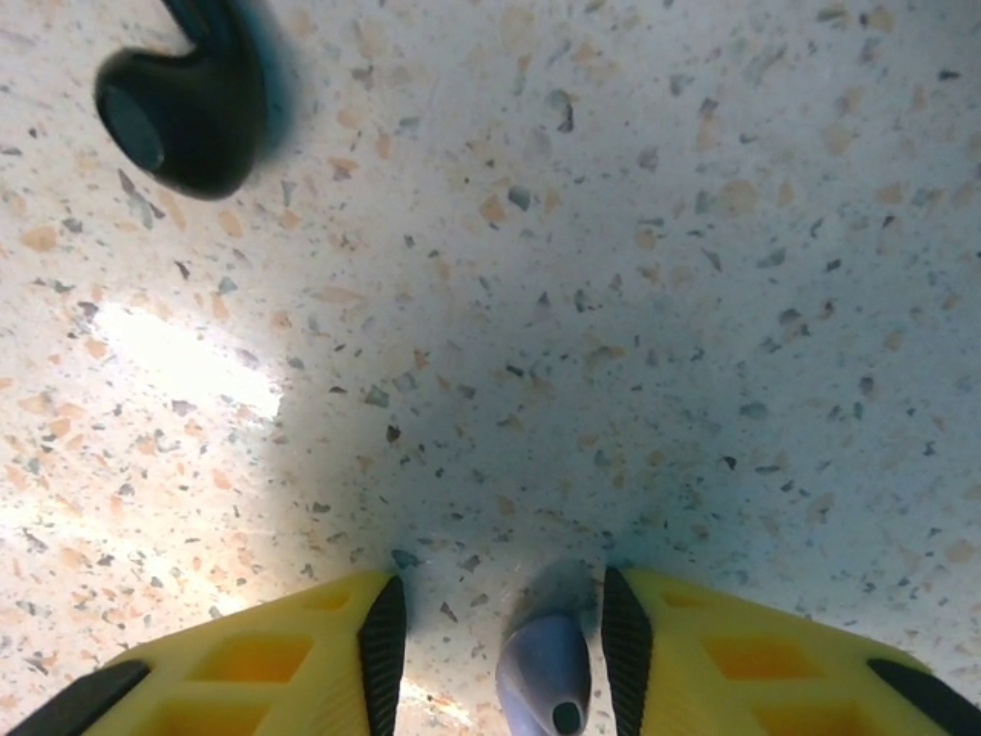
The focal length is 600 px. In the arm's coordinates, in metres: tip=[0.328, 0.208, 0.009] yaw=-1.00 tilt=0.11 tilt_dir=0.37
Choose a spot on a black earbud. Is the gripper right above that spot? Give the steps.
Black earbud: at (177, 100)
Where the gripper would land: (501, 597)
Offset right in the image ≈ -0.033 m
Offset up in the image ≈ 0.070 m
Image right, in the arm's axes = (cos(yaw), sin(yaw)) = (cos(-1.00), sin(-1.00)) = (0.540, -0.841)
Image up, in the arm's axes = (-sin(yaw), cos(yaw)) = (0.841, 0.540)
Move = offset right · image right + offset up · image up = -0.033 · (0.540, -0.841) + 0.070 · (0.841, 0.540) = (0.041, 0.066) m
Target = tip + move = (0.328, 0.208) + (0.041, 0.066) = (0.369, 0.274) m
Length of the move = √(0.041² + 0.066²) = 0.078 m
Lined up (within 0.02 m)? 0.078 ≥ 0.02, so no
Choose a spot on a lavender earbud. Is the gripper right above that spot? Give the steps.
Lavender earbud: at (544, 675)
Where the gripper would land: (501, 597)
Offset right in the image ≈ 0.005 m
Offset up in the image ≈ -0.005 m
Image right, in the arm's axes = (cos(yaw), sin(yaw)) = (cos(-1.00), sin(-1.00)) = (0.540, -0.841)
Image up, in the arm's axes = (-sin(yaw), cos(yaw)) = (0.841, 0.540)
Move = offset right · image right + offset up · image up = 0.005 · (0.540, -0.841) + (-0.005) · (0.841, 0.540) = (-0.002, -0.007) m
Target = tip + move = (0.328, 0.208) + (-0.002, -0.007) = (0.326, 0.201) m
Length of the move = √((-0.002)² + (-0.007)²) = 0.007 m
Lined up (within 0.02 m)? 0.007 < 0.02, so yes
